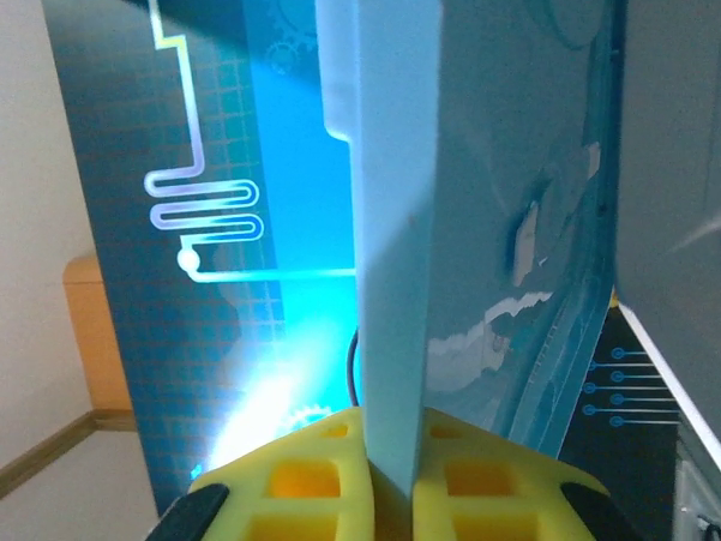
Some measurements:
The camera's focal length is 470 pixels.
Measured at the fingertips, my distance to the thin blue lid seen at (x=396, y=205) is two inches.
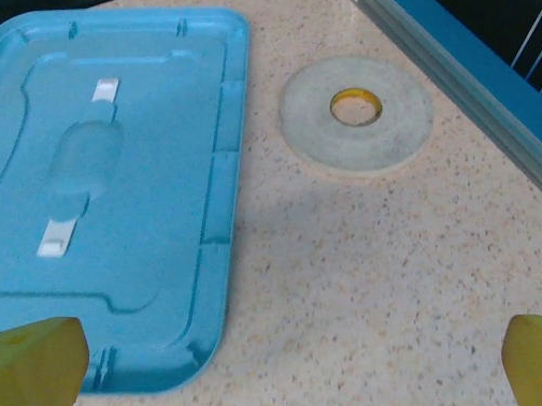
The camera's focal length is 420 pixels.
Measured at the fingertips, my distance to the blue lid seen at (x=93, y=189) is ten inches.
